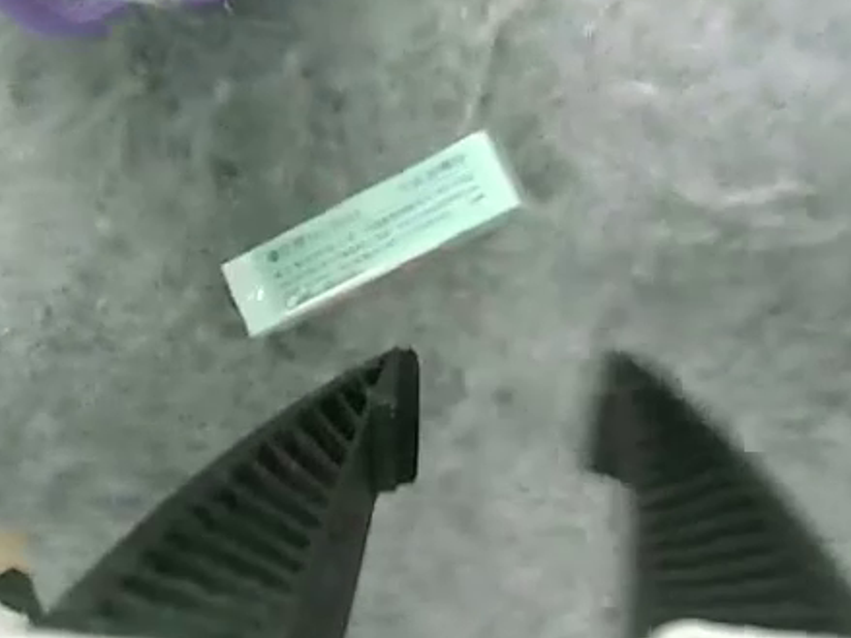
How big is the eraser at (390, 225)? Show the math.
Actual size ≈ 6.4 cm
Edges: (235, 303), (506, 168)
Size in pixels = √((506 − 235)² + (303 − 168)²) = 303 px
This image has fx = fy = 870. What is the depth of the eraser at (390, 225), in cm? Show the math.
Depth = focal length × actual size ÷ size in pixels = 870 × 6.4 ÷ 303 = 18.4 cm
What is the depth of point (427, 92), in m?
0.18
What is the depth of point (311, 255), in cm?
18.2
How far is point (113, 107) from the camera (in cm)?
19.3
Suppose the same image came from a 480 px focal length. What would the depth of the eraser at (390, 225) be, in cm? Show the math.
Depth = focal length × actual size ÷ size in pixels = 480 × 6.4 ÷ 303 = 10.1 cm
